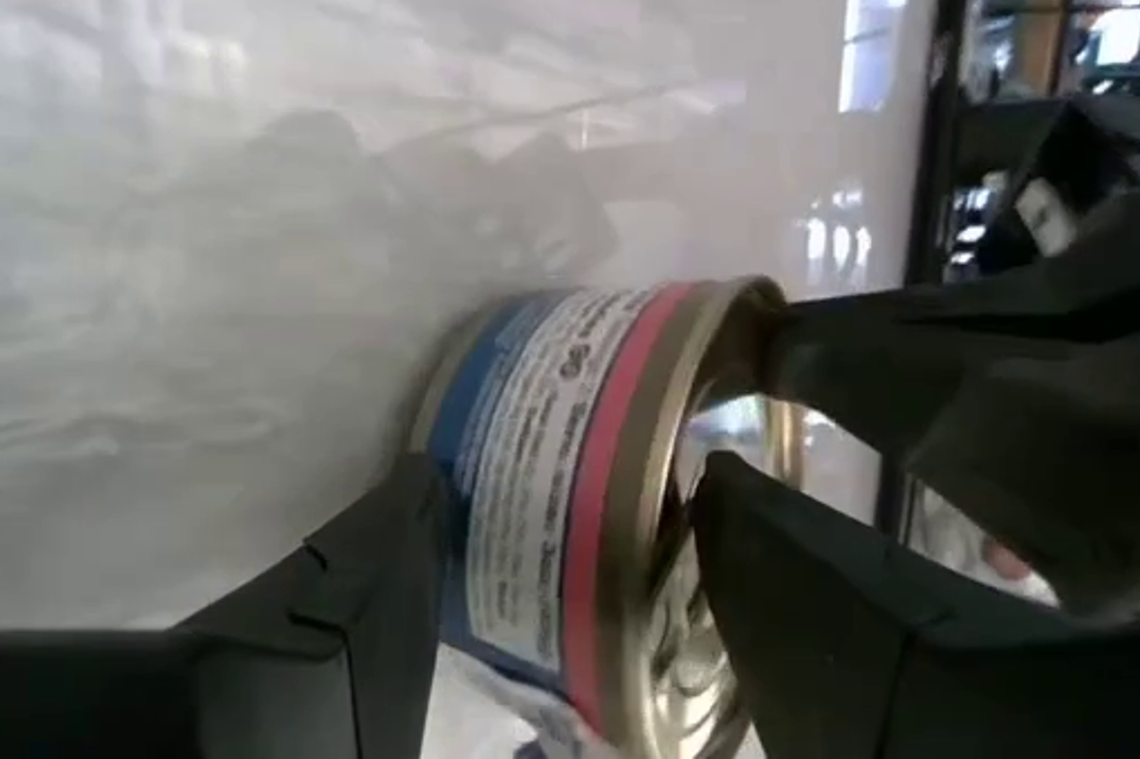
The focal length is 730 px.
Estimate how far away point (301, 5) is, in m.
0.10
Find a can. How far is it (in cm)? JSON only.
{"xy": [576, 377], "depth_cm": 10.9}
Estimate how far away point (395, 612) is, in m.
0.07
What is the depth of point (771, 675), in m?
0.08
